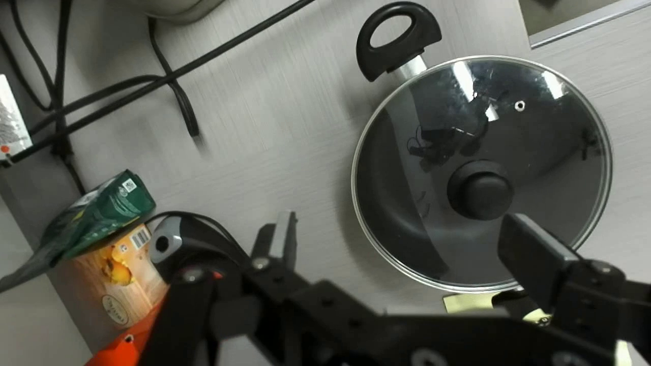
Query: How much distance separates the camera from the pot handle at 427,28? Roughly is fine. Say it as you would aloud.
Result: Thirty-six centimetres.
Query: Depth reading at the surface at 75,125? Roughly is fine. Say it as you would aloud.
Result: Fifty-three centimetres.
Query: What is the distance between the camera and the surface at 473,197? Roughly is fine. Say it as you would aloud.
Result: Thirty-five centimetres.
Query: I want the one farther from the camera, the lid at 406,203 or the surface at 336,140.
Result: The surface at 336,140.
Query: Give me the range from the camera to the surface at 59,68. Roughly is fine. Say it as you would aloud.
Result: Fifty-five centimetres.
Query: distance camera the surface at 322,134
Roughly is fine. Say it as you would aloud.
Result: Fifty-two centimetres.
